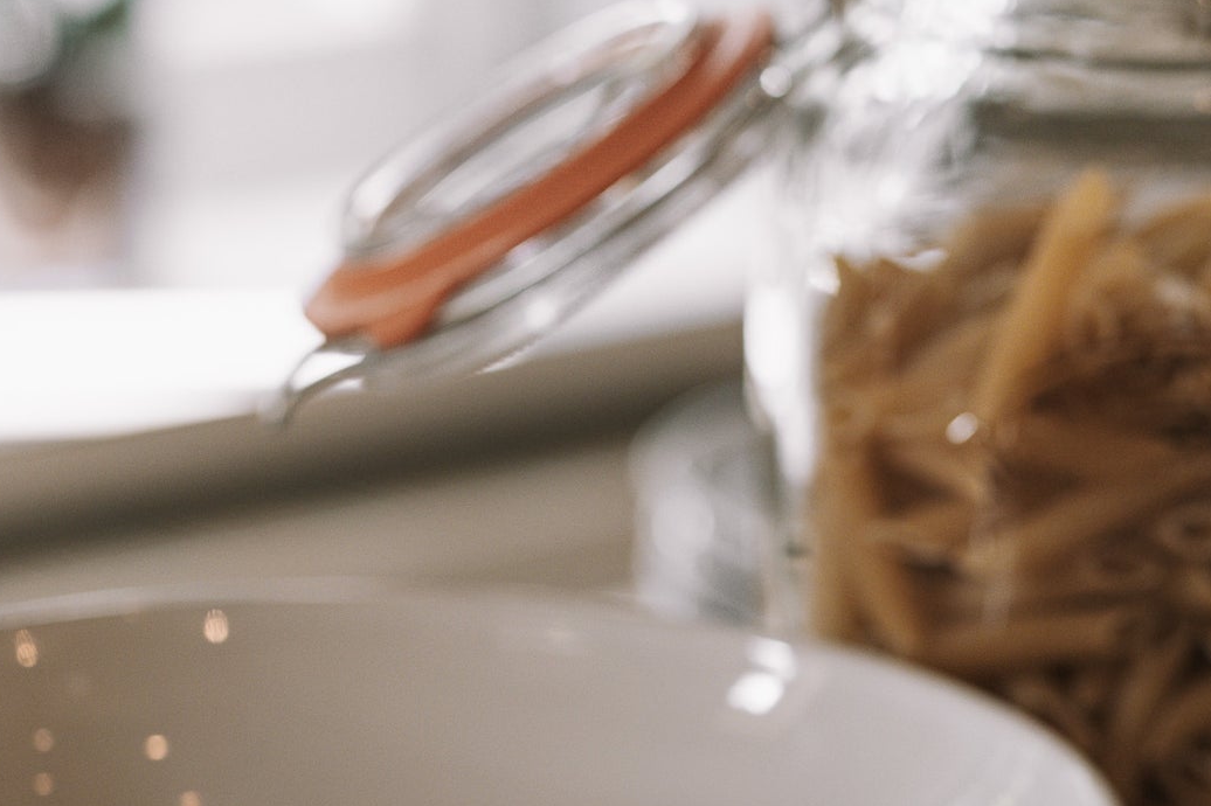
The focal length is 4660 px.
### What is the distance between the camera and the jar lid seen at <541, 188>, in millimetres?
761 mm

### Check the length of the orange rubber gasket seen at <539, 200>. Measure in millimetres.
86 mm

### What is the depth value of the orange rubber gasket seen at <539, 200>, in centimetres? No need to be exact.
76 cm

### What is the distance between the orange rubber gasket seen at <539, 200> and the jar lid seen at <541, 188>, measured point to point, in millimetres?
3 mm

